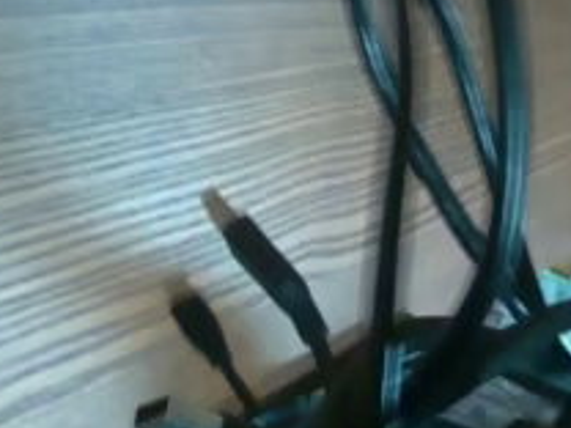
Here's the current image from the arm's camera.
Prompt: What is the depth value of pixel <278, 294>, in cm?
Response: Maybe 52.2 cm.

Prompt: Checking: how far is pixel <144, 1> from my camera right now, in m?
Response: 0.337 m from the camera.

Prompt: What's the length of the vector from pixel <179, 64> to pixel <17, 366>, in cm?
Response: Around 14.5 cm, point to point.

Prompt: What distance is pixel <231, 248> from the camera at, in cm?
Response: It's 46.5 cm away.

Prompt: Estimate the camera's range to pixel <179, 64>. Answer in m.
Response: 0.369 m.

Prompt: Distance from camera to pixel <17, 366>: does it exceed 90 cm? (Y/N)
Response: N.

